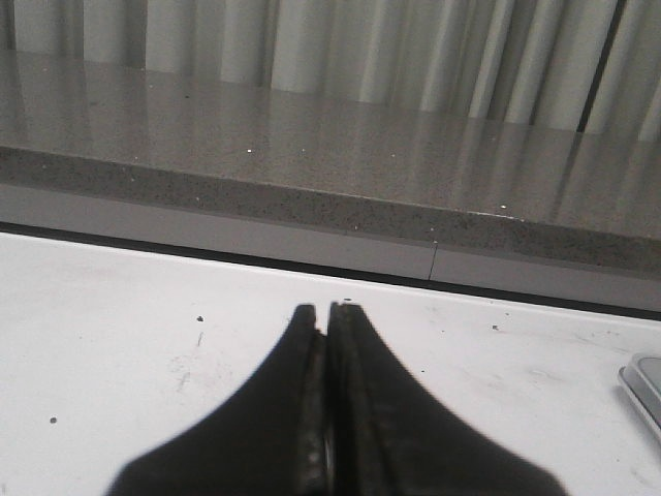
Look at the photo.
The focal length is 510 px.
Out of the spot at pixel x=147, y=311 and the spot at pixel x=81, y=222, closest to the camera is the spot at pixel x=147, y=311.
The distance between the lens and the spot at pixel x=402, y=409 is 76 mm.
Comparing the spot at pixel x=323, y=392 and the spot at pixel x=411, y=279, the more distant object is the spot at pixel x=411, y=279.
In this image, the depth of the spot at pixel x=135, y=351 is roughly 396 mm.
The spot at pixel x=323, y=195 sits 517 mm from the camera.
